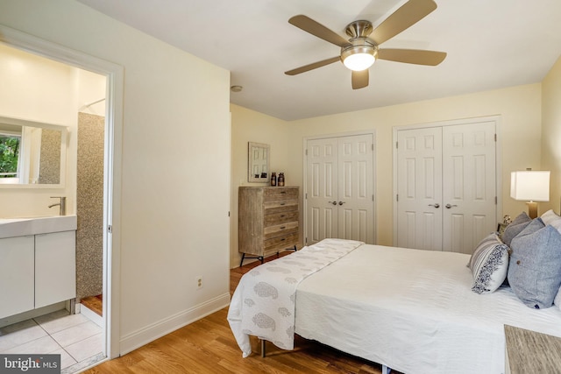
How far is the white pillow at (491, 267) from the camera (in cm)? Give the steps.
Endpoints: (491, 233), (485, 294)
Real size ≈ 36.6 cm
Size in the image = √((491 - 485)² + (294 - 233)²) = 61 px
Focal length ≈ 270 px
Depth = focal length × real size / size in the image = 270 × 36.6 / 61 = 162.0 cm
